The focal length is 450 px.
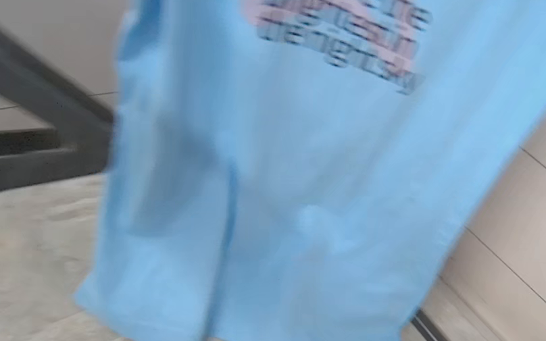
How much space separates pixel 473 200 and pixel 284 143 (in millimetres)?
186

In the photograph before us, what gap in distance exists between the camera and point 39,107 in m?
0.17

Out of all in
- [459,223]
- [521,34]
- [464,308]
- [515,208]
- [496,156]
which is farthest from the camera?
[464,308]

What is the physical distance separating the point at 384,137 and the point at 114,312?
0.31m

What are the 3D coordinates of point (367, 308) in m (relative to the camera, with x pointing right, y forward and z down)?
(0.107, 0.492, 0.147)

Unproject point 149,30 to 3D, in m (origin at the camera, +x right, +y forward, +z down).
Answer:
(-0.083, 0.366, -0.086)

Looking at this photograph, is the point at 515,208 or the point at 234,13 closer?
the point at 234,13

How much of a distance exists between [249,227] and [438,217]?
19.3cm

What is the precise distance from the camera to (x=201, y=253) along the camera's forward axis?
44.4 centimetres

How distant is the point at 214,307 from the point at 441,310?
30.1 centimetres

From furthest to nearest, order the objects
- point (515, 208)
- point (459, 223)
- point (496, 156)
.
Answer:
point (515, 208)
point (459, 223)
point (496, 156)

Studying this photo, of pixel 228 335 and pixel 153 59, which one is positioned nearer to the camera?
pixel 153 59

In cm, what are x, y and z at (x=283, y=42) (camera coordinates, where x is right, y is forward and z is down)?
(1.1, 38.4, -8.7)

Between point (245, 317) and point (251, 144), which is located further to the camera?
point (245, 317)

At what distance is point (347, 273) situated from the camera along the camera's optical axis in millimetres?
491

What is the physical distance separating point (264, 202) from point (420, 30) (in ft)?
0.68

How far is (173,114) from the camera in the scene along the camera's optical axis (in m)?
0.39

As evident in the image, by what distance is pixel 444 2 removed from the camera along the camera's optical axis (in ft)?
1.19

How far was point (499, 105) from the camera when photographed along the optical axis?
37.1cm

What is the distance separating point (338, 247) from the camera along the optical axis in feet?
1.60

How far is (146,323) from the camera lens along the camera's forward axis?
1.486 feet

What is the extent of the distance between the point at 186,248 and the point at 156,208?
42 mm

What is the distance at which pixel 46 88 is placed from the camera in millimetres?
173
